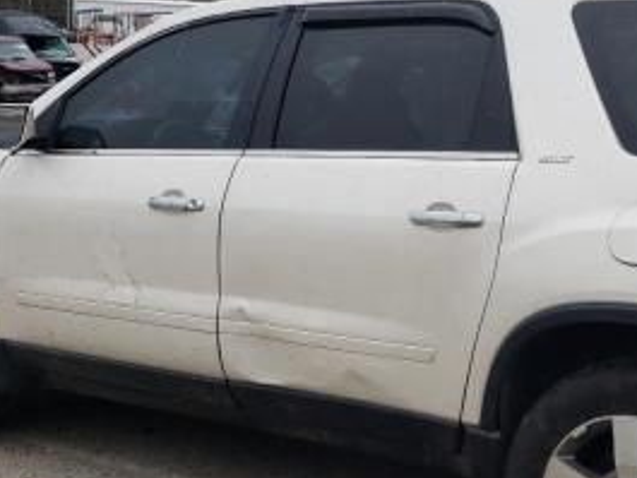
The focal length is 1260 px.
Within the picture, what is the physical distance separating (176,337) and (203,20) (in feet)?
3.58

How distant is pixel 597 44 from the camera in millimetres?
3436

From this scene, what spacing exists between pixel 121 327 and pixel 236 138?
30.6 inches

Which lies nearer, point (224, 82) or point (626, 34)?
point (626, 34)

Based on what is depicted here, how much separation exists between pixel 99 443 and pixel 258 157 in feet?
5.72

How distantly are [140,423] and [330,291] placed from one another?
78.6 inches

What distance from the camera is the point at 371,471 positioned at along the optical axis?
15.9 ft

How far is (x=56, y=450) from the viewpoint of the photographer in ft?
16.8

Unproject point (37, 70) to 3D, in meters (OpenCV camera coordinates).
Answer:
(-5.71, -3.43, 27.21)

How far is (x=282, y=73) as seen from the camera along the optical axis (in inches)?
163

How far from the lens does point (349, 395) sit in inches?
150

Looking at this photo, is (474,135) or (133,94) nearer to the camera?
(474,135)

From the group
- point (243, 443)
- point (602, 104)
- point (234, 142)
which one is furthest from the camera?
point (243, 443)

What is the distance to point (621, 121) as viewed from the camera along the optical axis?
10.8ft

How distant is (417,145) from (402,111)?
0.14 meters

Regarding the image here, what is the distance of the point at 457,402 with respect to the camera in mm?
3550

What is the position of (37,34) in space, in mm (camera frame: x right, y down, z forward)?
(-6499, -4748, 31035)

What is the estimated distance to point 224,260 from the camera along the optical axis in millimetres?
4054

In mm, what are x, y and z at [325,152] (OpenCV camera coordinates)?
(25, -263, 3906)

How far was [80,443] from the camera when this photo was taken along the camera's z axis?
5235mm

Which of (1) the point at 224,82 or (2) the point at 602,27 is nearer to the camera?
(2) the point at 602,27

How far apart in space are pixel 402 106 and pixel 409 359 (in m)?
0.76

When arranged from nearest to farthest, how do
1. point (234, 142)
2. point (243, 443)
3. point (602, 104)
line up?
point (602, 104), point (234, 142), point (243, 443)
